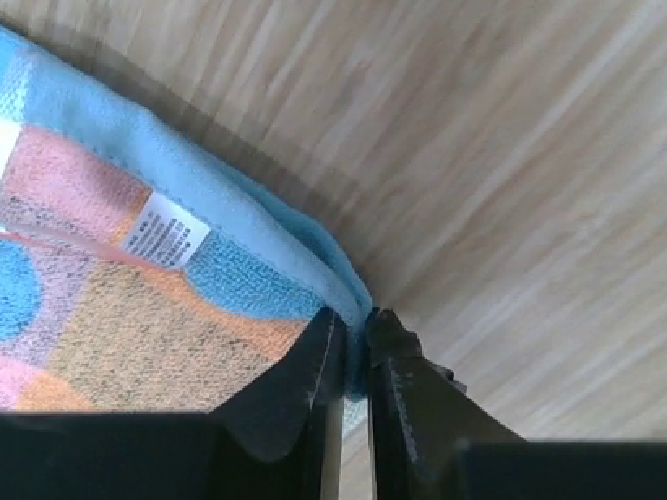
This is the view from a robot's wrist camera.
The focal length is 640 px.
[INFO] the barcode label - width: 0.6 in.
